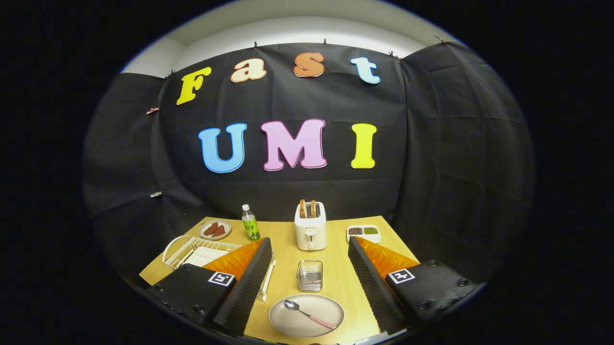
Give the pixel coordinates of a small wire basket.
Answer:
[309,275]

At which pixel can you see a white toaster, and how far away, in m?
[310, 229], 0.556 m

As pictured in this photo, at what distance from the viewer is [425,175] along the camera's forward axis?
0.839 m

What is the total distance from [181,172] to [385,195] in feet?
4.591

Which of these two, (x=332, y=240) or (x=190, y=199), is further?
(x=190, y=199)

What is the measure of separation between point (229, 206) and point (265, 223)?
0.277 meters

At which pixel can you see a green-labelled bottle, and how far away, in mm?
(250, 223), 621 mm

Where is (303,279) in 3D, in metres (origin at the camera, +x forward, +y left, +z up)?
(0.411, 0.027, -0.373)

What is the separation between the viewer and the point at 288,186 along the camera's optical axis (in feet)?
2.899

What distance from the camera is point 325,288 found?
38.7 centimetres

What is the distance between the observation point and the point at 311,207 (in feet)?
2.114

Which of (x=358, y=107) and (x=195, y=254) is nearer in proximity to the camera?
(x=195, y=254)

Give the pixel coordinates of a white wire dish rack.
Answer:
[192, 251]

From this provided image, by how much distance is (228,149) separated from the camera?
796mm

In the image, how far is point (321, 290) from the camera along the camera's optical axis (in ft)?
1.240

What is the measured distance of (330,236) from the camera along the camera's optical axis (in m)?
0.697

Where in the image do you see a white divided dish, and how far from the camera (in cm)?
[363,233], 67.8 cm

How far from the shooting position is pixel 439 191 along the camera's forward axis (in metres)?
0.759

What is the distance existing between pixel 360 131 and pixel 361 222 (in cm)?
59.8

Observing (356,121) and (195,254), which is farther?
(356,121)

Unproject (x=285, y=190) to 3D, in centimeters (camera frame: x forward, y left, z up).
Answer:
(88.7, 15.2, -7.5)

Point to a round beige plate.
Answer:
(291,323)

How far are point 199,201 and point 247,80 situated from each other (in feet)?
3.132
